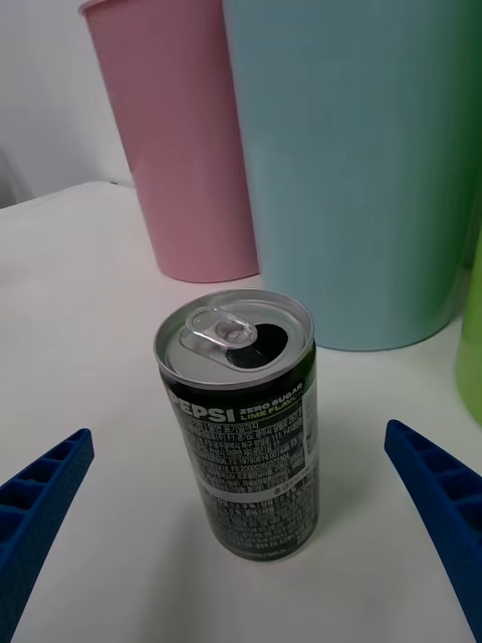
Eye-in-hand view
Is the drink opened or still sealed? It has been opened.
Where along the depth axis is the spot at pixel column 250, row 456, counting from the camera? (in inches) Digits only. 4.9
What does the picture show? A small black Pepsi can stands on a white surface between two blue gripper fingers, with pink, light blue and green containers behind it.
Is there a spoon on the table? No, there isn't.
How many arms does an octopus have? Eight arms.
